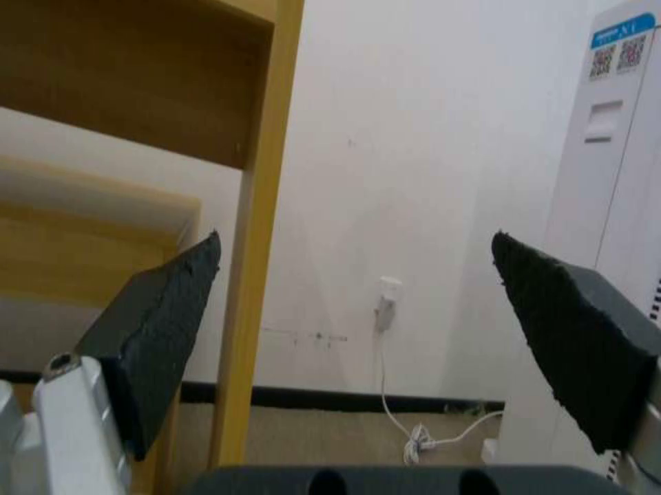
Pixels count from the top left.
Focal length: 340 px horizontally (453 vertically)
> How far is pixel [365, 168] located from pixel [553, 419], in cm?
70.5
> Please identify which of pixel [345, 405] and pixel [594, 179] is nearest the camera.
pixel [594, 179]
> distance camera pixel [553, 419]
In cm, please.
81.6
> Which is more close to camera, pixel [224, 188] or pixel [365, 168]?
pixel [224, 188]
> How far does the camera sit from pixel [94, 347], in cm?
7.4
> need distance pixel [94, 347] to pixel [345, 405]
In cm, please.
115.2
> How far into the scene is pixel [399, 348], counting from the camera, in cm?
118.3
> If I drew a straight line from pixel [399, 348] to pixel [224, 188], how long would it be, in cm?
71.1
